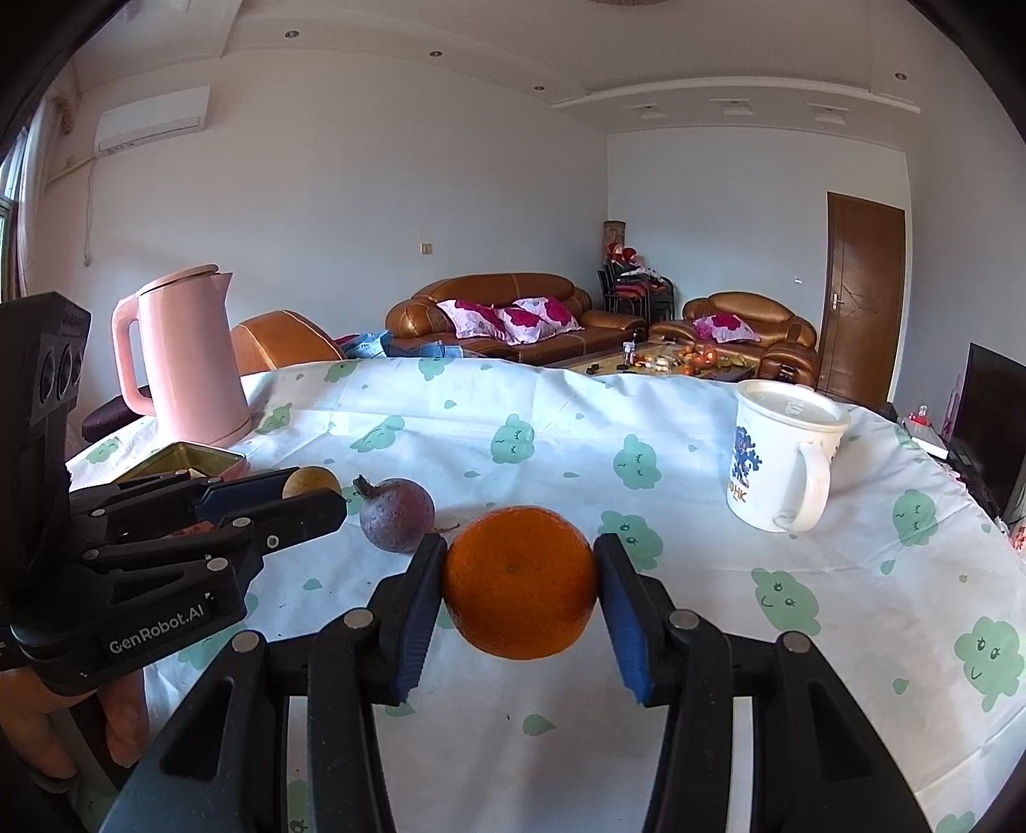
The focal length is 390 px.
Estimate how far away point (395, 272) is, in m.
2.636
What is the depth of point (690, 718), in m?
0.047
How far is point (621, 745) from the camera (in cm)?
12.7
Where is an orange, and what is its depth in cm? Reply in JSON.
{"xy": [521, 590], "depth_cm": 9.7}
